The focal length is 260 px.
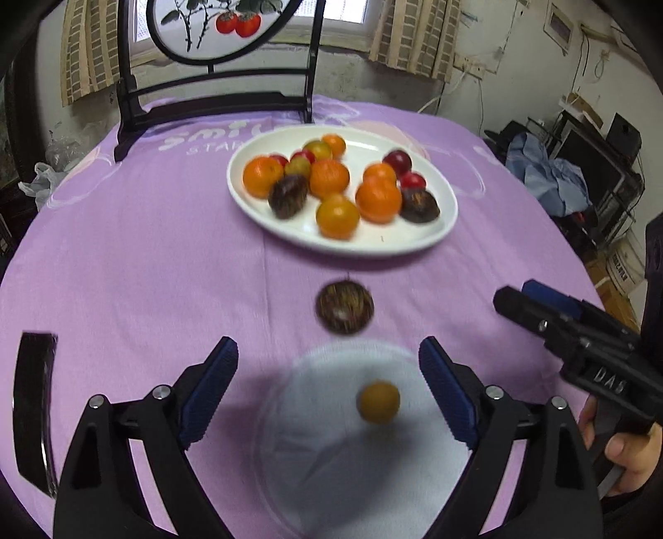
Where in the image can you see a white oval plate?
(375, 245)

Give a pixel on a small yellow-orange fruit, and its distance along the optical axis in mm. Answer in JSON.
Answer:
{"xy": [378, 401], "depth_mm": 133}

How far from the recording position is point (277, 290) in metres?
0.19

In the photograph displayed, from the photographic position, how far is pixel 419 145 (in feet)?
1.27

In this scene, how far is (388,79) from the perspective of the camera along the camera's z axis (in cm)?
82.6

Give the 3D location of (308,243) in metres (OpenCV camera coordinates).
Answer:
(-0.014, -0.022, 0.185)

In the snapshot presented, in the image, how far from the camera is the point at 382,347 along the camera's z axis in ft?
0.58

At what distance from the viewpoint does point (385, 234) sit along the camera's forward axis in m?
0.24

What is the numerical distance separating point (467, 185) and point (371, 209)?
214 millimetres

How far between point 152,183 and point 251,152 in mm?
136

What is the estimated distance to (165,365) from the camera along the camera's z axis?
5.63 inches

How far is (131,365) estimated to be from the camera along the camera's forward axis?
13.5cm

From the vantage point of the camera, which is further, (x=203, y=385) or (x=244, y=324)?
(x=244, y=324)

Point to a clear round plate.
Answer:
(314, 464)

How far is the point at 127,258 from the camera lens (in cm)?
18.6

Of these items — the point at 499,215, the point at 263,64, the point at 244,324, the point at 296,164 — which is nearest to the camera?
the point at 244,324

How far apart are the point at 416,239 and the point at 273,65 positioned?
3.169ft

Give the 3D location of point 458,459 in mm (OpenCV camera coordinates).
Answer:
(93, 133, 127)

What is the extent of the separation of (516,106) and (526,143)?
37.9cm

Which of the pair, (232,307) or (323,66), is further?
(323,66)

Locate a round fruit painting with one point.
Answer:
(216, 37)
